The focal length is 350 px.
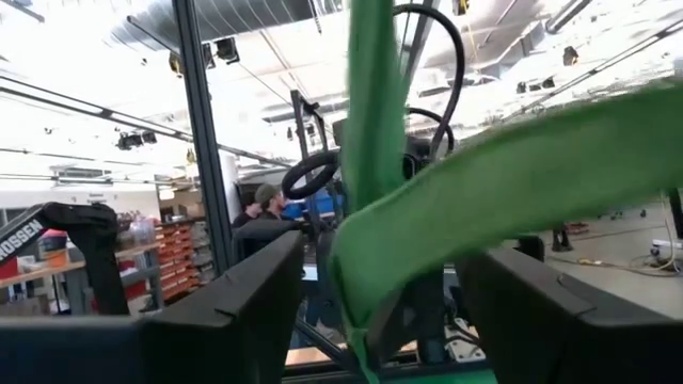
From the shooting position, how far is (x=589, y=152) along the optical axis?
0.203 ft

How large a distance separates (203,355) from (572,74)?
5.772 meters

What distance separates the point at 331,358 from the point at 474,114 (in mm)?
4704

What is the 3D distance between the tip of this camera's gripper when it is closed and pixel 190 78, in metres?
0.693

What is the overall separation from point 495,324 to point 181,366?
0.069 meters

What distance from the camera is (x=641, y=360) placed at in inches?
1.83

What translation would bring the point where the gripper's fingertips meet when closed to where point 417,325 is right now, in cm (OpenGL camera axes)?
(2.8, -4.8, -5.9)

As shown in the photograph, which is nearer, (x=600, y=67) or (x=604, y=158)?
(x=604, y=158)

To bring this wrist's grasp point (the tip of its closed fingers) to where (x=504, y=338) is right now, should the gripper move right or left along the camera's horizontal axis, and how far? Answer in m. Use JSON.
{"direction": "right", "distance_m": 0.027}

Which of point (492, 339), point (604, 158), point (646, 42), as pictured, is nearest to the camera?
point (604, 158)

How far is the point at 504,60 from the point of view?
479.3 cm

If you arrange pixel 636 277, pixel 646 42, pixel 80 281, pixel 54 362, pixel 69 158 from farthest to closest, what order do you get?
pixel 69 158
pixel 646 42
pixel 80 281
pixel 636 277
pixel 54 362

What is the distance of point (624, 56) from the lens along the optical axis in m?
4.355

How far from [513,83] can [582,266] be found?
2622mm

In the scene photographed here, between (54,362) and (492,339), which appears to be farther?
(492,339)

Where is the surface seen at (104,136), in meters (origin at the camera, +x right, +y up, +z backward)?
(-3.314, 0.745, -4.839)

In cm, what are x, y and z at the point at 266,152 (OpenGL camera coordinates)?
(-107.4, 54.1, -507.4)

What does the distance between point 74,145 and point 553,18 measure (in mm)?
6287

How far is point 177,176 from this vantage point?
5192mm

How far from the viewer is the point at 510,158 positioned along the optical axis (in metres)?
0.067

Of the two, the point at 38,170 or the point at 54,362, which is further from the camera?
the point at 38,170

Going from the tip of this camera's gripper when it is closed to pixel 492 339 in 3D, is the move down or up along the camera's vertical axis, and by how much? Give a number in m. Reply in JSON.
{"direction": "down", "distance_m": 0.018}

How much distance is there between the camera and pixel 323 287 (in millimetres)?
201

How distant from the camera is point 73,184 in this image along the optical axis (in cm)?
468.9

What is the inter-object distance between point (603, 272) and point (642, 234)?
1347 mm

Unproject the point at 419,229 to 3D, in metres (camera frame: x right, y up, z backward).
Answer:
(0.019, -0.010, -0.081)

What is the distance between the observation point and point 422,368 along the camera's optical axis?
1.982ft
